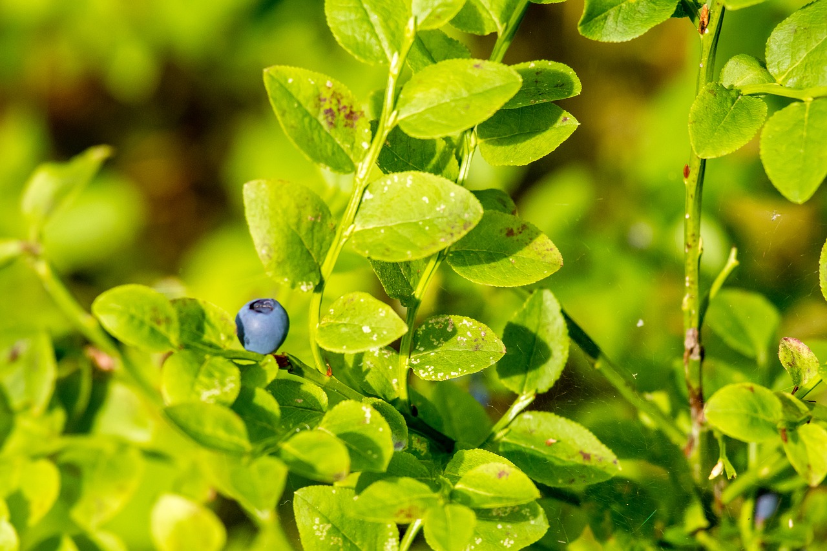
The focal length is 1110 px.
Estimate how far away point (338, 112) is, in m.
0.157
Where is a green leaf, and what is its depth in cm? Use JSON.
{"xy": [413, 217], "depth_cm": 15.2}
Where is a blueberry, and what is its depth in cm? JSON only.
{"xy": [262, 325], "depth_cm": 16.4}
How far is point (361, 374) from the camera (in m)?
0.176
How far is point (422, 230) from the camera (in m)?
0.151
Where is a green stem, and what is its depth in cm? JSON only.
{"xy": [358, 191], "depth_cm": 15.9}
